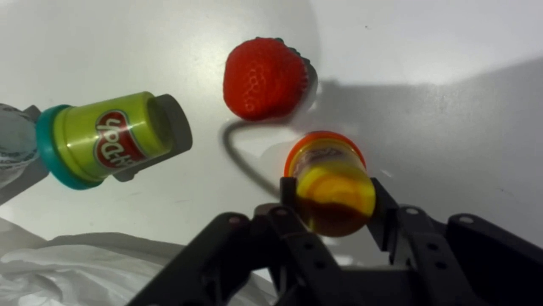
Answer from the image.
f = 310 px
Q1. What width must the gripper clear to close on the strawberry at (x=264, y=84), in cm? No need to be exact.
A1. 4

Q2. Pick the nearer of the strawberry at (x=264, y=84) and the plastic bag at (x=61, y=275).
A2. strawberry

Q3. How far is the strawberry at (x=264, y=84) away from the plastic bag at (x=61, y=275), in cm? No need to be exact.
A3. 19

